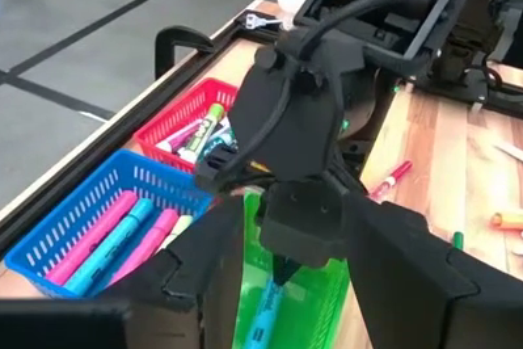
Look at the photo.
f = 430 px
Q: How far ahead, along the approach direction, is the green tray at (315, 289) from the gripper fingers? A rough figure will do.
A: 23 centimetres
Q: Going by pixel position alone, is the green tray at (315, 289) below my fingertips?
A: yes
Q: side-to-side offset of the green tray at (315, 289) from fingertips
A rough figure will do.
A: right 4 centimetres
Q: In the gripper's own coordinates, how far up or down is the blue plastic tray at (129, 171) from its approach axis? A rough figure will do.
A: down 12 centimetres
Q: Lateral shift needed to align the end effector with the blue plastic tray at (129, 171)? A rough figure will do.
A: left 14 centimetres
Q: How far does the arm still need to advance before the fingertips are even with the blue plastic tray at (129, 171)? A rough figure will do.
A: 30 centimetres
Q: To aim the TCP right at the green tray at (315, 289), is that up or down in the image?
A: down
